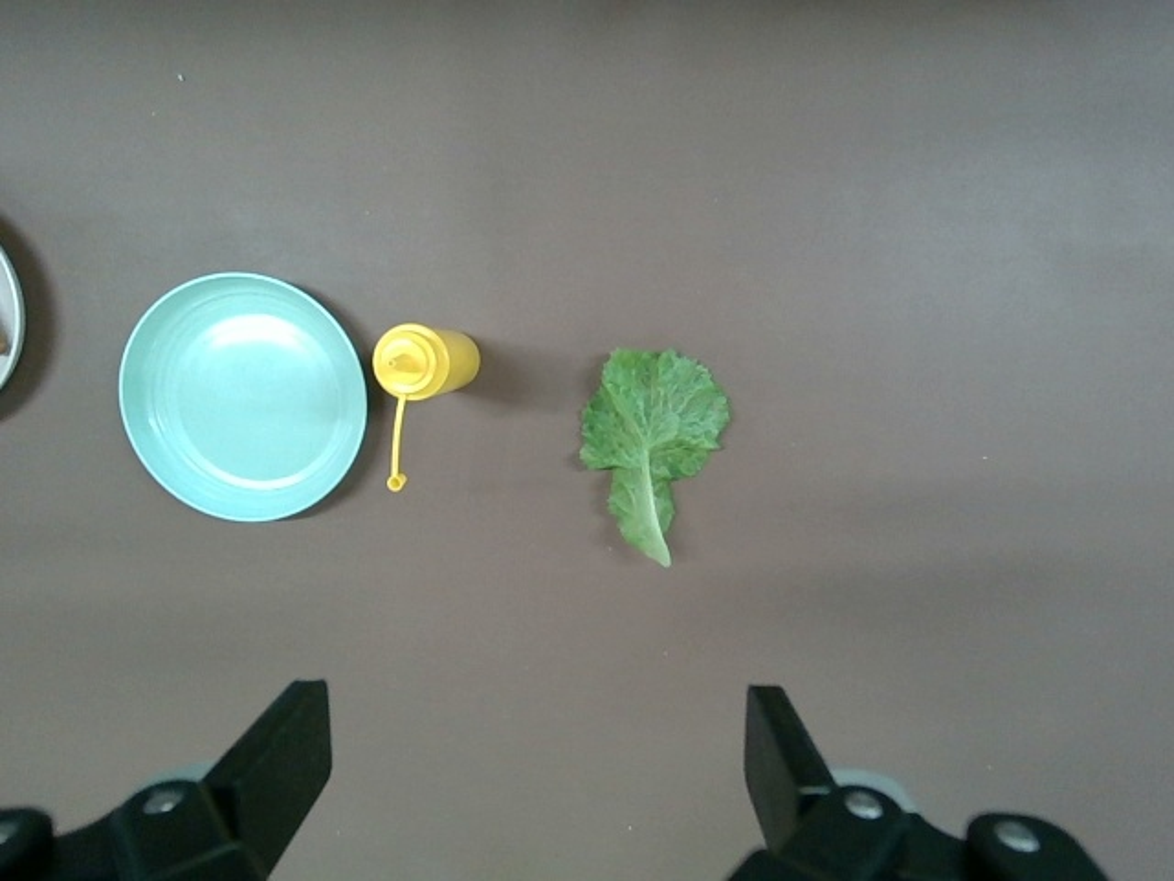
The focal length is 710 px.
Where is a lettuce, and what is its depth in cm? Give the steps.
Position in the image: (652, 434)
Edges: (614, 516), (681, 355)
Size in pixels = sqrt((681 - 614)**2 + (516 - 355)**2) = 174 px
Physical size ~ 14.1 cm
Distance from the camera = focal length * physical size / size in pixels = 710 * 14.1 / 174 = 57.5 cm
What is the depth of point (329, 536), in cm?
60.2
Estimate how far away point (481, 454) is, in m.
0.59
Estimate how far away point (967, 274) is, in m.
0.57
